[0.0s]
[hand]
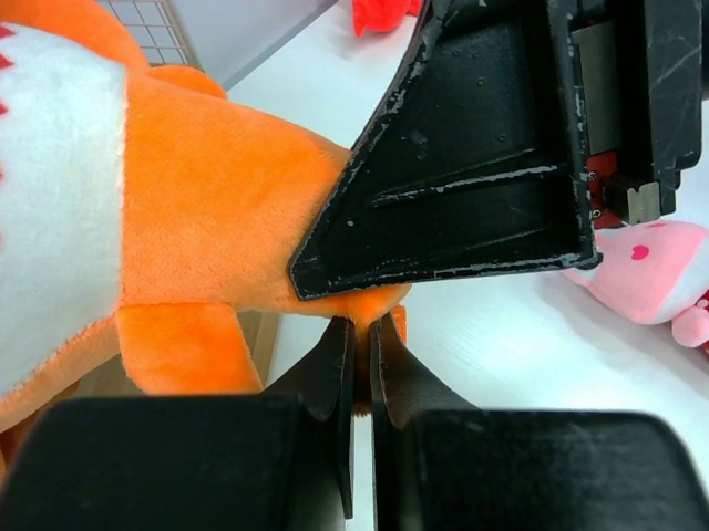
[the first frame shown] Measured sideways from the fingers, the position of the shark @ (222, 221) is 1.5 inches to the left.
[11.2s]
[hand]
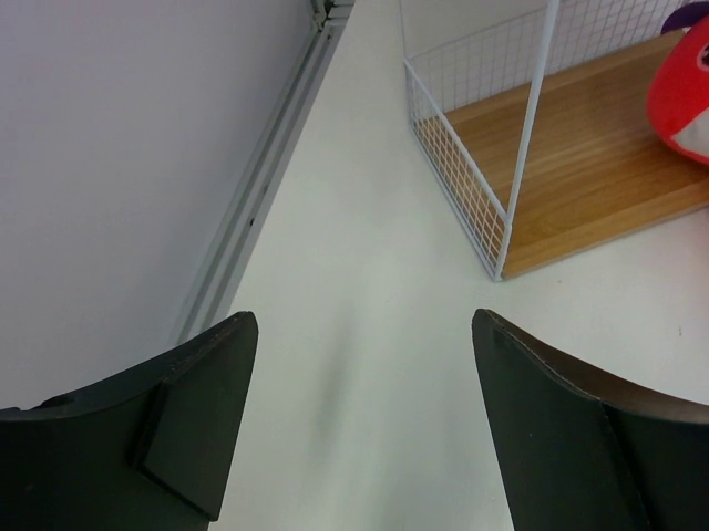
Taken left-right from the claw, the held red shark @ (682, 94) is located 9.0 inches to the right.
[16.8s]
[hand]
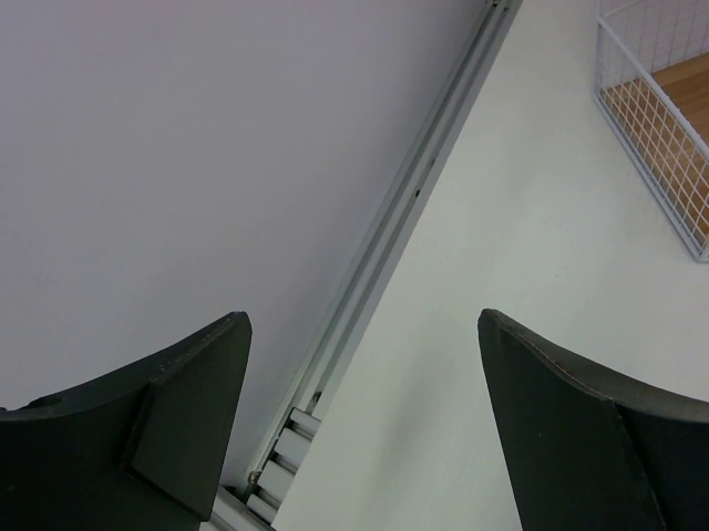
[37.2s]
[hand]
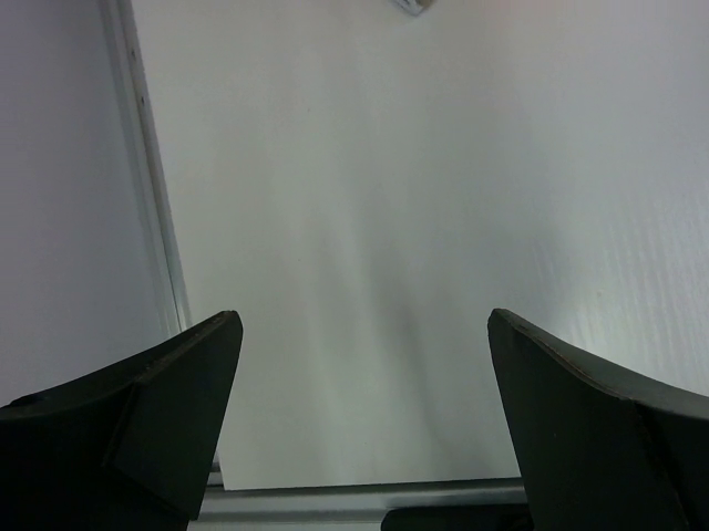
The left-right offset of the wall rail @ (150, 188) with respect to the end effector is 7.4 inches to the left.
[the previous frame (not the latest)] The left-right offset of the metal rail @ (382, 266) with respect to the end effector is 0.8 inches to the right.
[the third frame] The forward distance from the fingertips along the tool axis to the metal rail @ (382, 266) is 7.8 inches.
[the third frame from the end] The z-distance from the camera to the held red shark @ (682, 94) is 12.2 inches.
